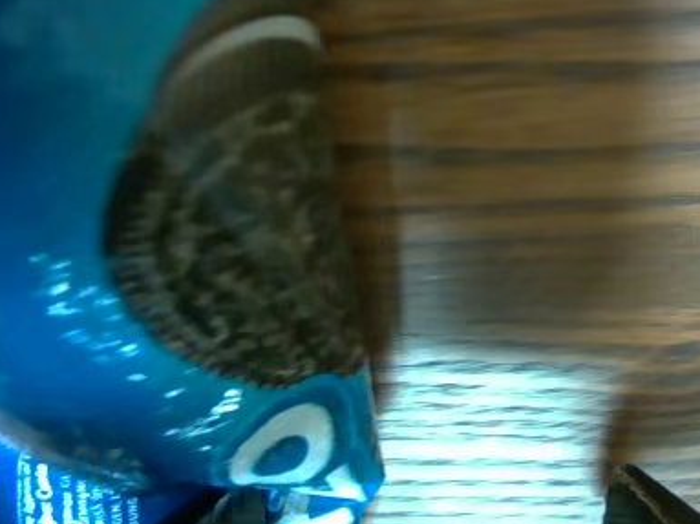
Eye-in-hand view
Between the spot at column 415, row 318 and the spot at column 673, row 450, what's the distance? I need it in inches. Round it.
~2 in
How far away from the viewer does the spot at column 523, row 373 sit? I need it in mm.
87 mm, roughly.
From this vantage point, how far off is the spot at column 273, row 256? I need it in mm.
It's 62 mm away.
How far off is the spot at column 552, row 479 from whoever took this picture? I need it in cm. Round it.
10 cm from the camera.
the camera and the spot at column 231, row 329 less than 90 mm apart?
yes
